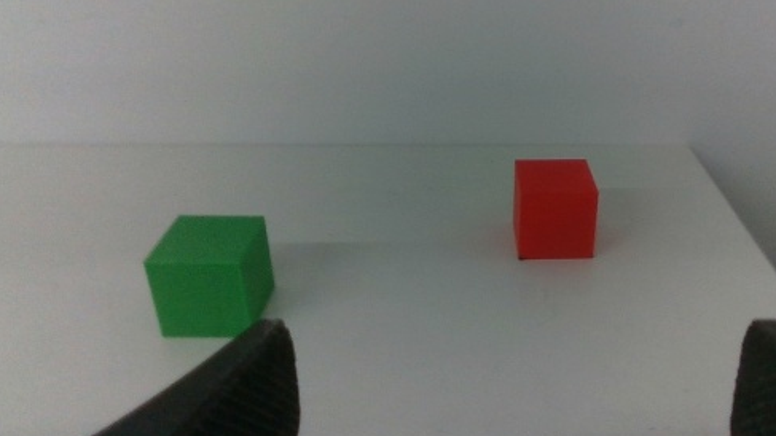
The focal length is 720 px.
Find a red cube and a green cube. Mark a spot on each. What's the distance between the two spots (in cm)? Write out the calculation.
Red cube: pixel (553, 182), depth ≈ 47.4 cm
Green cube: pixel (207, 263), depth ≈ 38.9 cm
Offset across the image ≈ 20.0 cm
Depth offset = 47.4 − 38.9 = 8.5 cm
Total distance = √(offset across the image² + depth offset²) = √(20.0² + 8.5²) = 21.7 cm
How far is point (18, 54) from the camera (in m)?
0.593
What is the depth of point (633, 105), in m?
0.649
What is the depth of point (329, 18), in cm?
59.1
